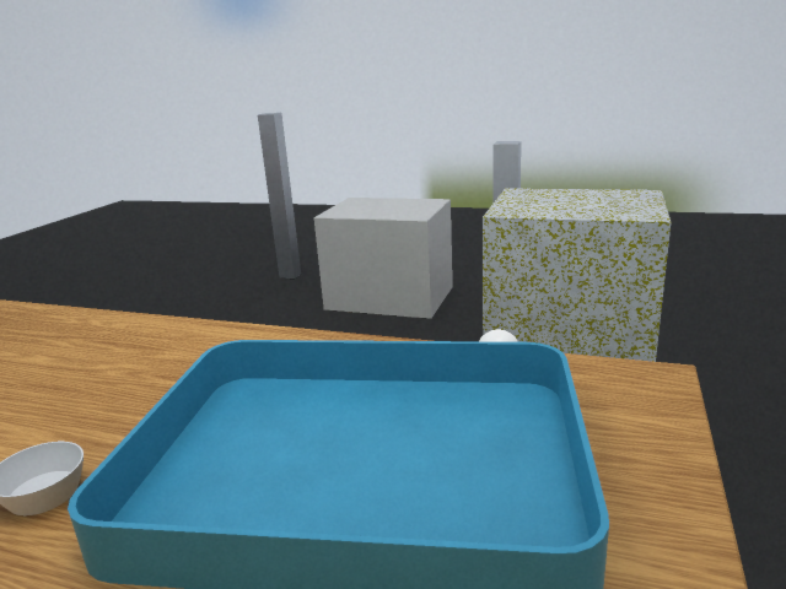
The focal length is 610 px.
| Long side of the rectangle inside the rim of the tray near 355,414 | 32.7 cm |
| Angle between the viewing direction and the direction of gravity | 69° |
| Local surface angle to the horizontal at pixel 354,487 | 0° |
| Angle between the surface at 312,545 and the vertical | 2° |
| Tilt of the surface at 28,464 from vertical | 21° |
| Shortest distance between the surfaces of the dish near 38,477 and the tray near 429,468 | 3.8 cm |
